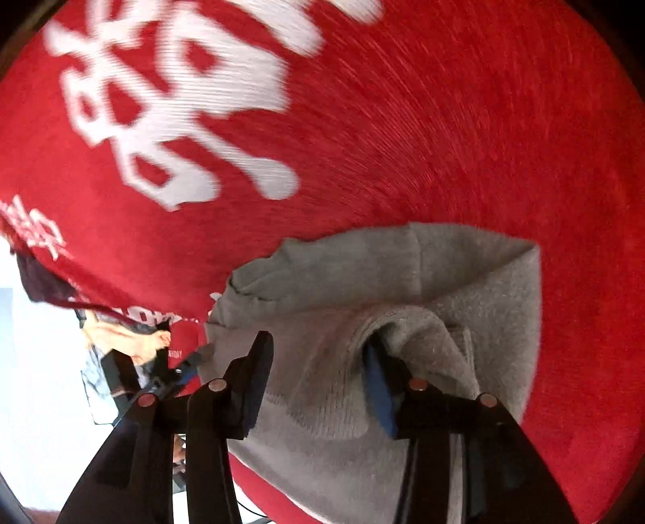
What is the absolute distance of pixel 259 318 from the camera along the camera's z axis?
0.219 meters

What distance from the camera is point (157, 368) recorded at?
2.764 ft

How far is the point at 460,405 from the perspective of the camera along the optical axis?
0.066m

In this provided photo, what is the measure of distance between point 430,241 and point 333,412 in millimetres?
103

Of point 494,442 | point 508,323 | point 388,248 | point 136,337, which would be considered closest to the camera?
point 494,442

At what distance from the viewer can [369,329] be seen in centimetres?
10.4

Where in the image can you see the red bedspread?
[403,101]

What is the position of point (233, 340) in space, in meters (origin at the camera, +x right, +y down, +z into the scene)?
(-0.084, 0.062, 0.228)

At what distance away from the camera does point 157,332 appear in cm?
81.0

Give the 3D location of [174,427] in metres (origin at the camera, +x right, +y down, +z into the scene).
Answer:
(-0.048, 0.050, 0.061)

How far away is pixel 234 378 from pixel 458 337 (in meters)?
0.103

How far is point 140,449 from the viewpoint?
0.147 ft

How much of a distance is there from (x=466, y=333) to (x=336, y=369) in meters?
0.067

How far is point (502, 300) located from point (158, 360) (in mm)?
1114

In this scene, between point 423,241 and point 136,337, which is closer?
point 423,241

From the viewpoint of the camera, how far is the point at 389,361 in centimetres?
9.0

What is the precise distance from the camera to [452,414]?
0.063 meters
